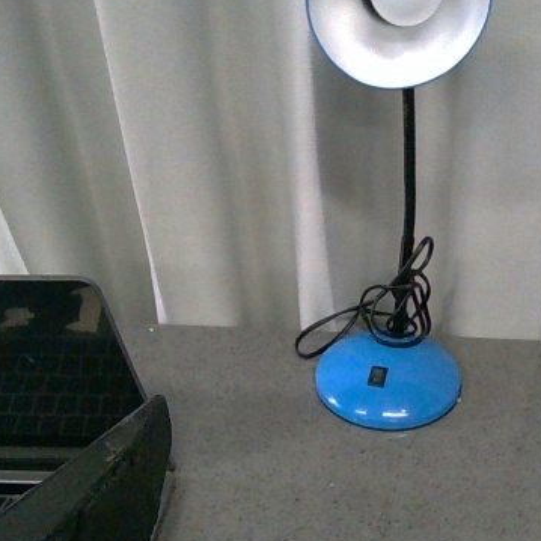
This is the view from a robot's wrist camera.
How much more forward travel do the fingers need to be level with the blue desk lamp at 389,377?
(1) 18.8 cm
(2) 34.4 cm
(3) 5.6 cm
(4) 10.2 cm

2

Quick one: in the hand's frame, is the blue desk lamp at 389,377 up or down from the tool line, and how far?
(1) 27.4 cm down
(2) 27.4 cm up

1

